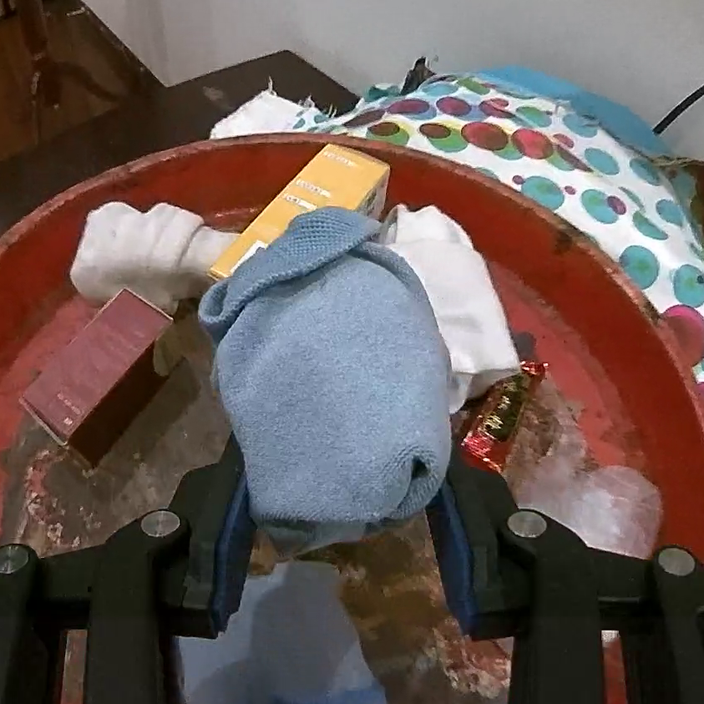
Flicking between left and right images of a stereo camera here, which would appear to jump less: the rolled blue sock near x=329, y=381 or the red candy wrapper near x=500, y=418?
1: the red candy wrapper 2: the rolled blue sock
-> 1: the red candy wrapper
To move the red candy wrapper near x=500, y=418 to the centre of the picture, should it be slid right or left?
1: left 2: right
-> 1: left
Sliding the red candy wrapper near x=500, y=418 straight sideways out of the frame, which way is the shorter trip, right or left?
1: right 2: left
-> 1: right
